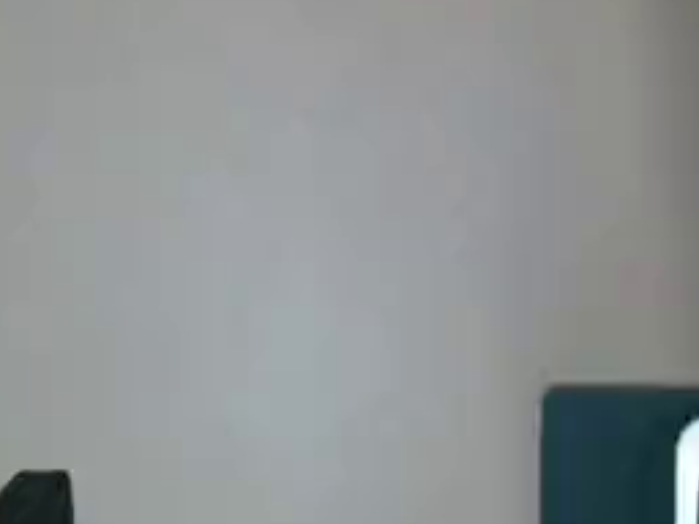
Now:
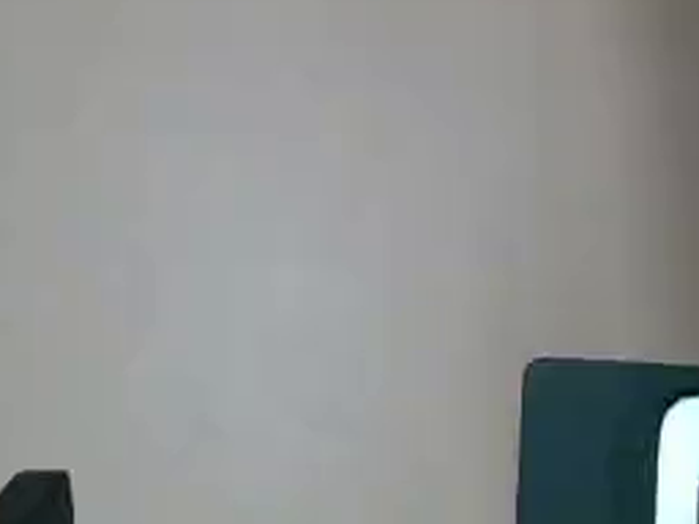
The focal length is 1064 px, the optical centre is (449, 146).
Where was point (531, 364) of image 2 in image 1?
[550, 389]
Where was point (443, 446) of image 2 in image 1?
[466, 471]
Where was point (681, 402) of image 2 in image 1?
[698, 422]
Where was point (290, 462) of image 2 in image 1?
[317, 491]
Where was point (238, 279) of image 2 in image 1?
[262, 315]
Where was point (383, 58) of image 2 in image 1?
[395, 97]
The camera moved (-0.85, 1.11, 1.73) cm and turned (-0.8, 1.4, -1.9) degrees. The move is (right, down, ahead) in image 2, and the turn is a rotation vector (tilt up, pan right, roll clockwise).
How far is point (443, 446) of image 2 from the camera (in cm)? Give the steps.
Match in image 1: (466, 471)
Lens distortion: small
Without the rotation = (466, 471) rotated by (0.8, -1.4, 1.9) degrees = (429, 455)
Shift in x = 429 − 443 = -14 px
Pixels from centre = 429 − 449 = -20 px
Depth = (focal length × move right − pixels from centre × move ahead) ÷ shift = (1064 × (-0.85) − (-20) × 1.73) ÷ (-14) = (-904.4 − (-34.6)) ÷ (-14) = -869.8 ÷ (-14) = 62.1 cm
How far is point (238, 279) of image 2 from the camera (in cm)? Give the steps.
Match in image 1: (262, 315)
Lens distortion: small
Without the rotation = (262, 315) rotated by (0.8, -1.4, 1.9) degrees = (230, 294)
Shift in y = 294 − 279 = 15 px
Pixels from centre = 294 − 146 = 148 px
Depth = (focal length × move down − pixels from centre × move ahead) ÷ shift = (1064 × 1.11 − 148 × 1.73) ÷ 15 = (1181.04 − 256.04) ÷ 15 = 925 ÷ 15 = 61.7 cm
